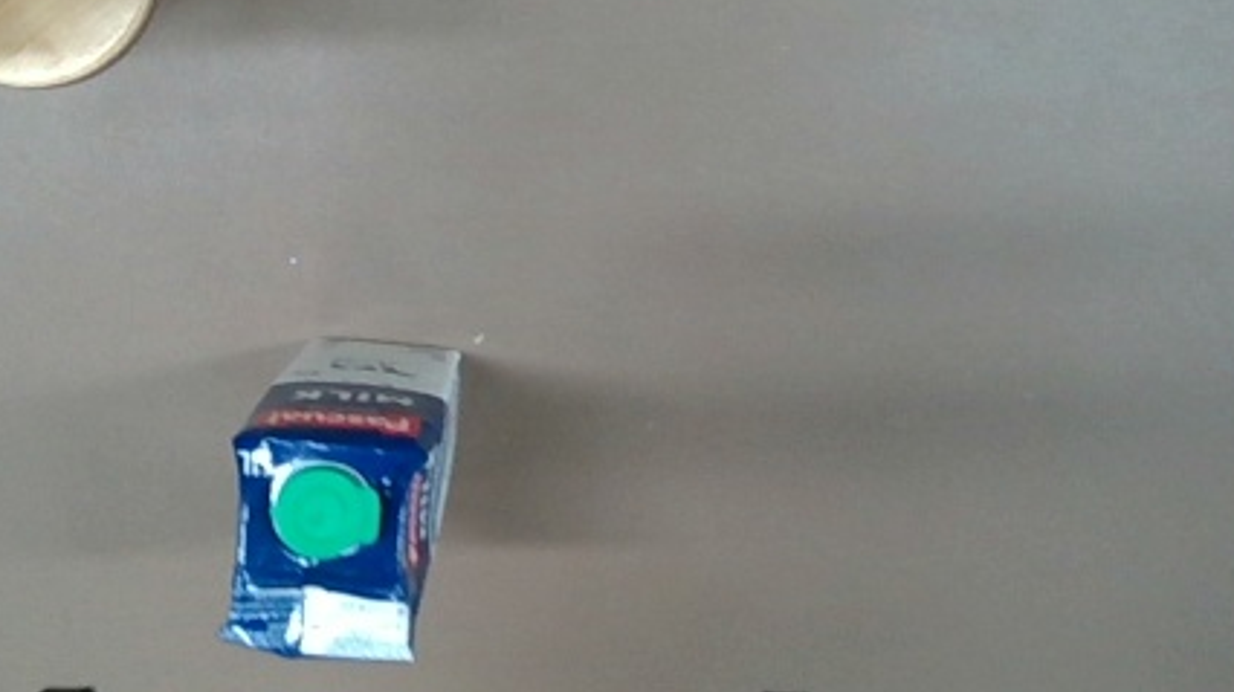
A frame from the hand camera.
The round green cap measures 3.5 cm across.
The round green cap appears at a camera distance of 37.5 cm.
